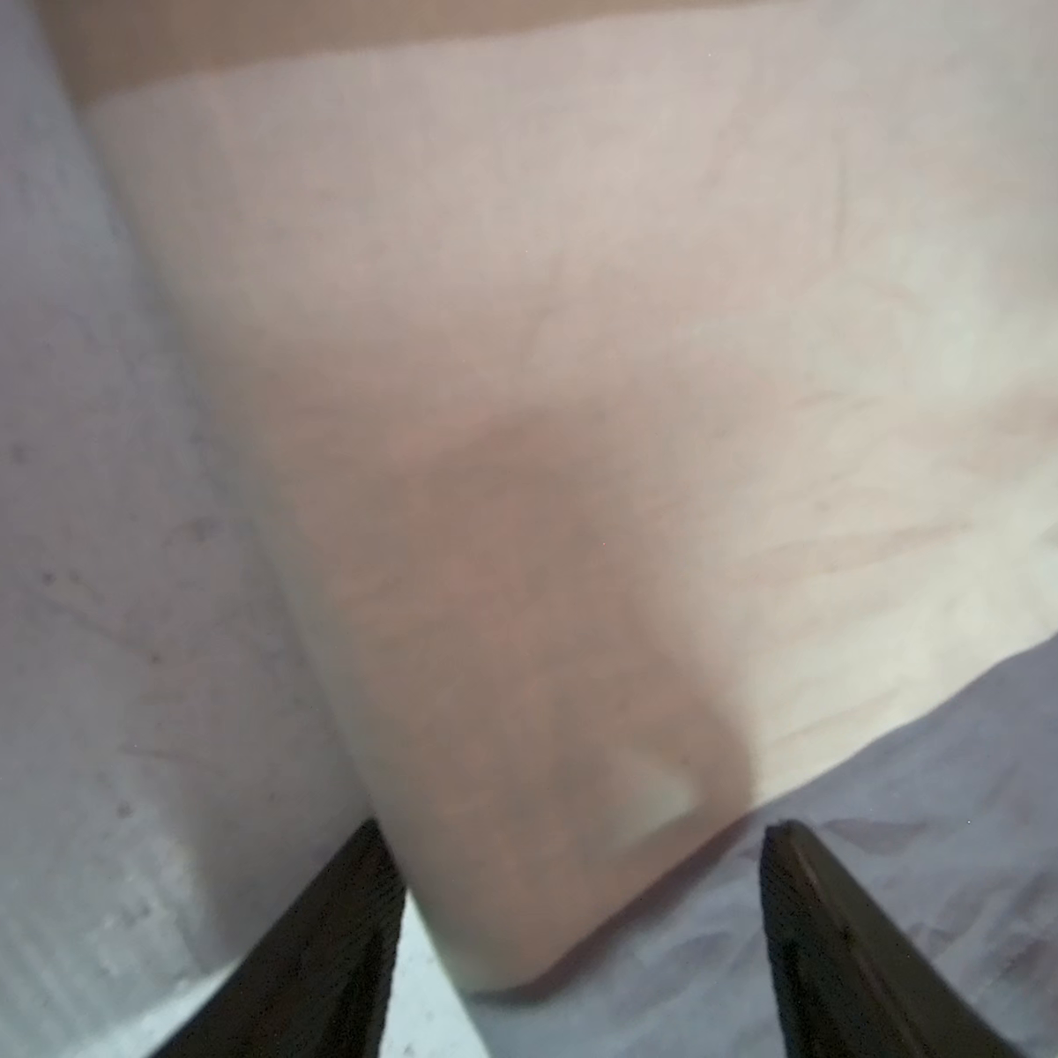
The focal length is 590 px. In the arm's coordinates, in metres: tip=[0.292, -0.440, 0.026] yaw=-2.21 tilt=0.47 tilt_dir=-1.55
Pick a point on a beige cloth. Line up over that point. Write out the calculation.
Beige cloth: pixel (745, 346)
Where the gripper would land: (555, 809)
Offset right in the picture ≈ 0.021 m
Offset up in the picture ≈ 0.074 m
Picture right, in the arm's axes = (cos(yaw), sin(yaw)) = (cos(-2.21), sin(-2.21)) = (-0.597, -0.803)
Picture up, in the arm's axes = (-sin(yaw), cos(yaw)) = (0.803, -0.597)
Move = offset right * picture right + offset up * picture up = 0.021 * (-0.597, -0.803) + 0.074 * (0.803, -0.597) = (0.047, -0.061) m
Target = tip + move = (0.292, -0.440) + (0.047, -0.061) = (0.339, -0.501) m
Distance to move = sqrt(0.047^2 + (-0.061)^2) = 0.077 m
Lined up before the move (within 0.02 m)? 0.077 >= 0.02, so no
